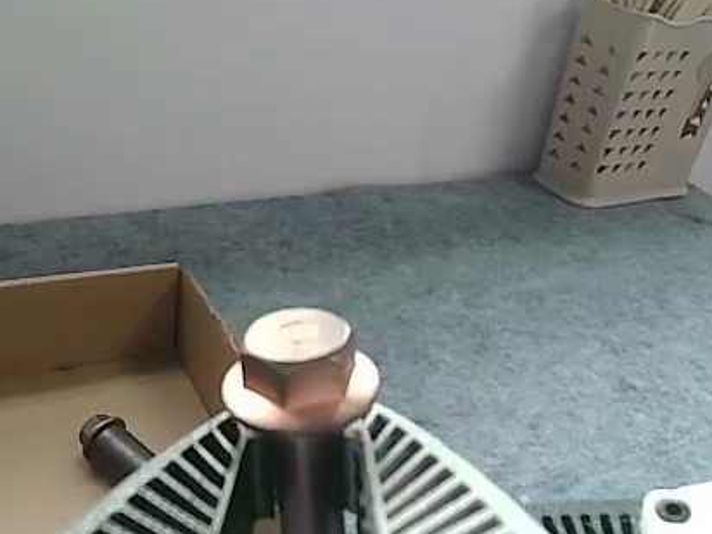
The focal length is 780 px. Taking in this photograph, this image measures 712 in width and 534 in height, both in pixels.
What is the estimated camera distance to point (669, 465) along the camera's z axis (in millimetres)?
440

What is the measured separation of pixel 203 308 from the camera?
0.421 meters

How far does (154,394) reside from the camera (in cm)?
43.9

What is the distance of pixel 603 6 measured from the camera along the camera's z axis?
69.7 centimetres

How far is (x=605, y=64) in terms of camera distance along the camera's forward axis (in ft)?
2.320

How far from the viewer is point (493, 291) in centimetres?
58.9

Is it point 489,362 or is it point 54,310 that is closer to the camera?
point 54,310

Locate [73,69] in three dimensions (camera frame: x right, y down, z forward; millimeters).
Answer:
(-200, -139, 553)

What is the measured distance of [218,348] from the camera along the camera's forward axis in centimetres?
41.0

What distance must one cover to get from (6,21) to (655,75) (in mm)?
530

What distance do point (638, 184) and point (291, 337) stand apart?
72.6cm

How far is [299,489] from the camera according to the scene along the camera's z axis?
0.117 metres

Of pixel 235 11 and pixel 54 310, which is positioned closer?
pixel 54 310

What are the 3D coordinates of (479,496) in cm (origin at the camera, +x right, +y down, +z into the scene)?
(1.6, 2.9, 9.8)

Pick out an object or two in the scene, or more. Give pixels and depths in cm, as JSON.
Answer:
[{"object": "copper-coloured bolt", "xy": [301, 368], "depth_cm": 10.9}, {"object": "perforated cream holder", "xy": [642, 95], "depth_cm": 71.1}]

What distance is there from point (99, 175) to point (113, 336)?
195 millimetres

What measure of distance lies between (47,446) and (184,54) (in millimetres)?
316

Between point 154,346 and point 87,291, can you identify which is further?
point 154,346
